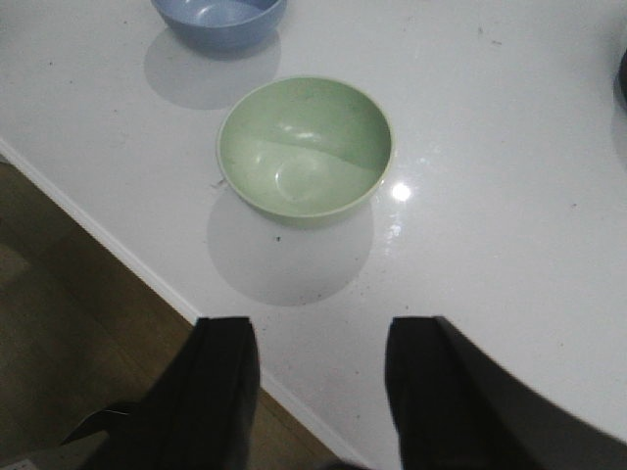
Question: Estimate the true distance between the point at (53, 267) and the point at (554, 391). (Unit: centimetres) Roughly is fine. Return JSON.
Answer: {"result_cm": 114}

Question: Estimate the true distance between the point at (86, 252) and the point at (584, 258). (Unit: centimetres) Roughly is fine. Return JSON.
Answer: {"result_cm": 110}

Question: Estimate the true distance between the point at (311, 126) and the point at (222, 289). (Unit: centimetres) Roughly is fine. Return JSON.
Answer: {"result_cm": 16}

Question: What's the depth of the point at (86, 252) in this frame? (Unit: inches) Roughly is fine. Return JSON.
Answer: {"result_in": 46}

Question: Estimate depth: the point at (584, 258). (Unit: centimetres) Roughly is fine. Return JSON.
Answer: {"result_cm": 37}

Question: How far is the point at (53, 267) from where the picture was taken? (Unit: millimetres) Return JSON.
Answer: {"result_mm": 1160}

